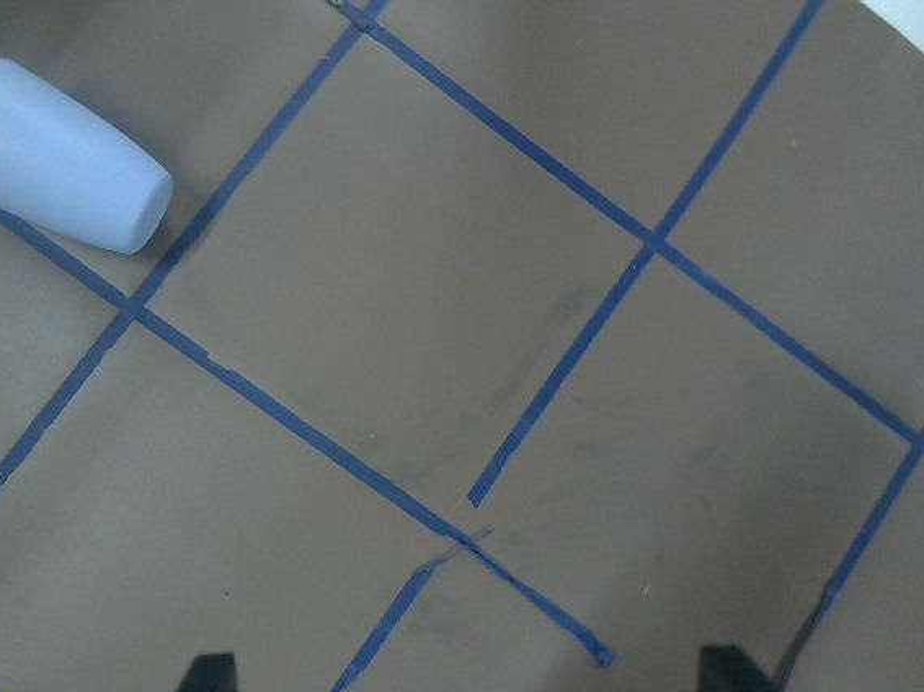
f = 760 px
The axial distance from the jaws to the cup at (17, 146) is 25.3 cm.
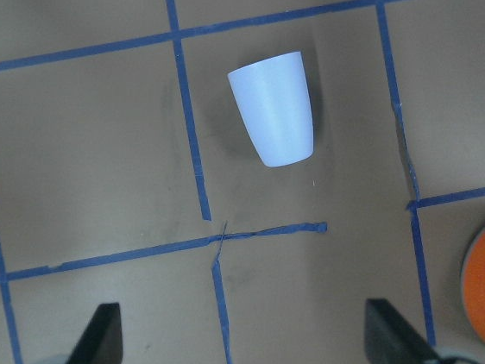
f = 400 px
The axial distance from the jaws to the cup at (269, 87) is 24.3 cm.
